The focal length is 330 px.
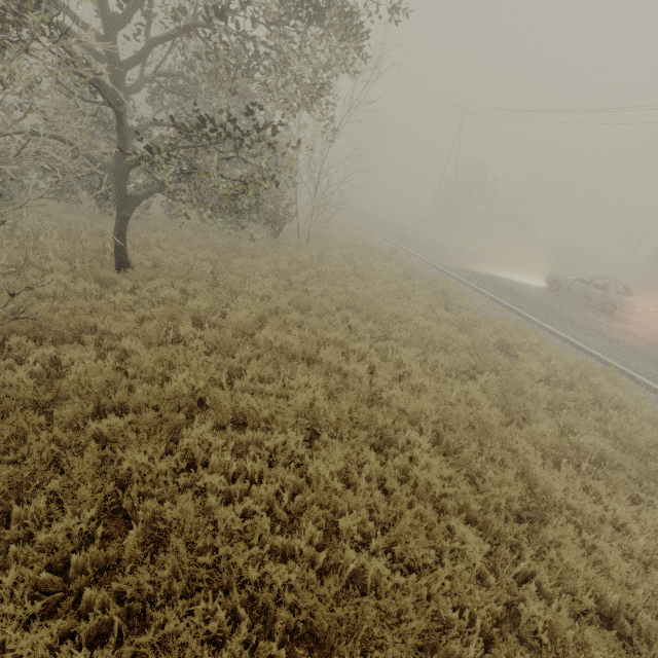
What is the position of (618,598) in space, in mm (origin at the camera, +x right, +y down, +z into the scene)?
(3283, 3062, 3732)

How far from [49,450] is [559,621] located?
5948mm

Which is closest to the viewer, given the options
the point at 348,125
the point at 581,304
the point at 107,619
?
the point at 107,619

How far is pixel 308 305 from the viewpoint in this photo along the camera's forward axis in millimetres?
10188

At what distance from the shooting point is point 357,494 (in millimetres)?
4539

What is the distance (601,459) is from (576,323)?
870 cm

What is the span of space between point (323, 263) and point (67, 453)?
1122 centimetres

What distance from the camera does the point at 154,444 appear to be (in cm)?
442

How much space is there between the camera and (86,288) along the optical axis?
7.92 m

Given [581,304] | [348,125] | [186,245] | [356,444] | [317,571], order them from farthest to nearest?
[348,125], [581,304], [186,245], [356,444], [317,571]

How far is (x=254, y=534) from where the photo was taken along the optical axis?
3951mm

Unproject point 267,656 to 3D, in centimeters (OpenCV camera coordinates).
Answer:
(-57, 303, 304)

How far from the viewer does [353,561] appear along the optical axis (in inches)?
146

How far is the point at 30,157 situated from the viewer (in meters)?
4.80

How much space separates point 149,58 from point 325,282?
27.1 meters

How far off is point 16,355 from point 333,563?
627cm

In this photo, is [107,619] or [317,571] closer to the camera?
[107,619]

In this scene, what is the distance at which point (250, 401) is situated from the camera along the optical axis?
5.13 metres

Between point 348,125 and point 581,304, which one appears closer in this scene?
point 581,304

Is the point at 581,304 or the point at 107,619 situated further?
the point at 581,304
